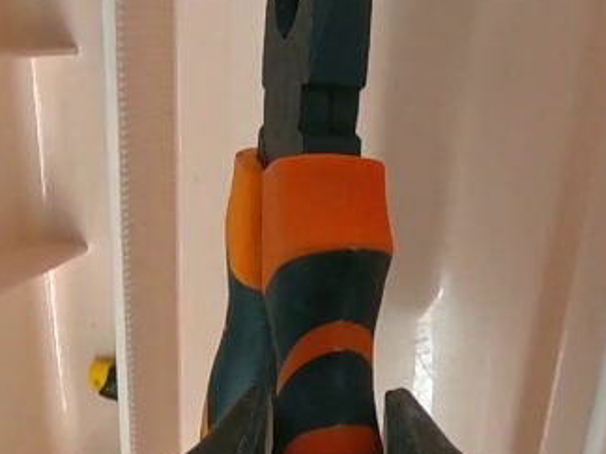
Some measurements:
* **distant one of the point at <315, 12>, the point at <440, 208>:** The point at <440, 208>.
* **the point at <34, 303> depth:** 40.0 cm.
* **camera-to-point at <410, 27> distance:** 21.2 cm.
* **spatial distance the point at <474, 389> to the point at <309, 197>:** 13.4 cm.
